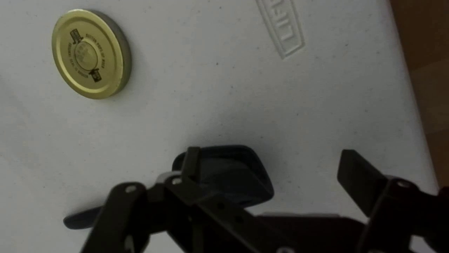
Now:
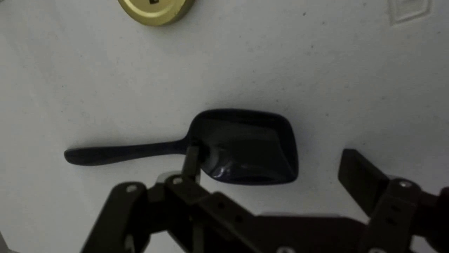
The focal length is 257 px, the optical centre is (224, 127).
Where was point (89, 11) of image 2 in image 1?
[47, 97]
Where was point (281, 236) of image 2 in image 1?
on the gripper
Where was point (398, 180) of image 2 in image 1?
on the gripper
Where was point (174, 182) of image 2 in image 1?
on the gripper
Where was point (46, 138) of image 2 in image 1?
[36, 215]
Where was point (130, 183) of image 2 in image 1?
on the gripper
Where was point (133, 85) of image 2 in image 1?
[100, 149]
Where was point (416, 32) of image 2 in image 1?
[302, 60]
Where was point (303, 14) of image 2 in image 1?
[217, 63]
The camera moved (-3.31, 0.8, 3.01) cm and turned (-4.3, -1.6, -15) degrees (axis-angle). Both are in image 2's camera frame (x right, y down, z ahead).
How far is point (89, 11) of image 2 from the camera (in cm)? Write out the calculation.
In image 1: (47, 97)
Lens distortion: small
Without the rotation = (47, 97) rotated by (4.3, 1.6, 15) degrees = (70, 34)
Shift in y = 34 - 11 = 23 px
Pixels from centre = 34 - 127 = -93 px
Depth = (focal length · move down - pixels from centre · move ahead) / shift = (257 · 0.8 - (-93) · 3.01) / 23 = (205.6 - (-279.93)) / 23 = 485.53 / 23 = 21.1 cm
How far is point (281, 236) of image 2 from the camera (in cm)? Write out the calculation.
In image 1: it moves with the camera, so can't triangulate
Depth ≈ 7.4 cm
